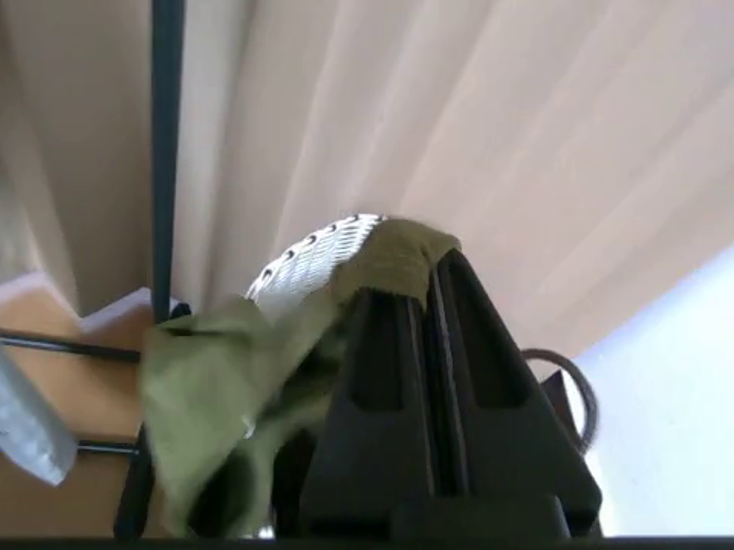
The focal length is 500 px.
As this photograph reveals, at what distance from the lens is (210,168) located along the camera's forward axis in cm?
67.5

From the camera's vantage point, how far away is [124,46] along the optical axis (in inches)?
21.13

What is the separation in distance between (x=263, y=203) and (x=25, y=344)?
18.22 inches

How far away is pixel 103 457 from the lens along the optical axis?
75.9 cm

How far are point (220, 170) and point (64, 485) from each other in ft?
1.681

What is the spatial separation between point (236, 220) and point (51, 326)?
1.248ft

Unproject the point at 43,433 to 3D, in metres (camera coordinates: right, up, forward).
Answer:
(-0.314, -0.154, 0.483)

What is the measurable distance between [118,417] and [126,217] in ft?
1.072

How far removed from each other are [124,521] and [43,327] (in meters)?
0.349

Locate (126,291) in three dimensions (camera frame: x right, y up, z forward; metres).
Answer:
(-0.444, -0.030, 0.921)

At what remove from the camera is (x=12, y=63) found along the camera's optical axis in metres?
0.535

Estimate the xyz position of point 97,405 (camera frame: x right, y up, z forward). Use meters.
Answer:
(-0.437, -0.212, 0.806)

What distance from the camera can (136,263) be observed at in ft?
2.864

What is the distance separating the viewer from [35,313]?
0.840 meters

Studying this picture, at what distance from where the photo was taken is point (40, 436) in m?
0.484

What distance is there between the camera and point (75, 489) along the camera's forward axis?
0.726 m

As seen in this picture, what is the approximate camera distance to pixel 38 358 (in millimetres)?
803
